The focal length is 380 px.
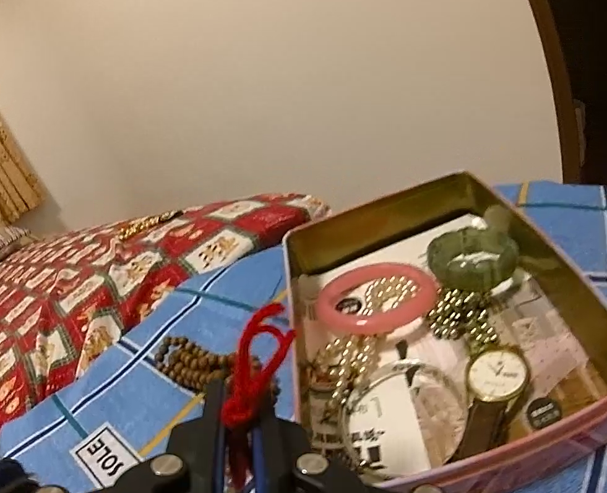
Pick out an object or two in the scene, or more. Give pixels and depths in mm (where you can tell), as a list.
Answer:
- red cord charm (252, 368)
- watch (493, 377): 159 mm
- pink tin (521, 461): 103 mm

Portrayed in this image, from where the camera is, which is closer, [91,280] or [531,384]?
[531,384]

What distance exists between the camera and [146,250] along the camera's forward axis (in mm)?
506

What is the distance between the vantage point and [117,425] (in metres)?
0.22

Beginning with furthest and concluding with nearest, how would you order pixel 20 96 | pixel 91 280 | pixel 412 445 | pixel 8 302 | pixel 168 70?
pixel 20 96, pixel 168 70, pixel 8 302, pixel 91 280, pixel 412 445

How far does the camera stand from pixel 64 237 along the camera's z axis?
1099mm

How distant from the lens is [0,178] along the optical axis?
61.94 inches

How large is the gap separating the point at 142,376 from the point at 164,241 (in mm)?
286

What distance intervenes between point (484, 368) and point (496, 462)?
0.07m

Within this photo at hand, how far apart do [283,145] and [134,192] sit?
1089 millimetres

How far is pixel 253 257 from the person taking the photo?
34.4 cm

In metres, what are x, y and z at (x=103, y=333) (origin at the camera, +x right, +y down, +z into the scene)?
(-0.206, 0.088, 0.345)

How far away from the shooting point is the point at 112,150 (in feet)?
6.36

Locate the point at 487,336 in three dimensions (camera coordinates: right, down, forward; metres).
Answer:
(0.104, 0.045, 0.188)

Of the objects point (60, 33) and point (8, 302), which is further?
point (60, 33)

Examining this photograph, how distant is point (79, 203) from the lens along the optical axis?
2.08m

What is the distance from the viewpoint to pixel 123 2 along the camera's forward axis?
1314 mm

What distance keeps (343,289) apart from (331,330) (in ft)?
0.13
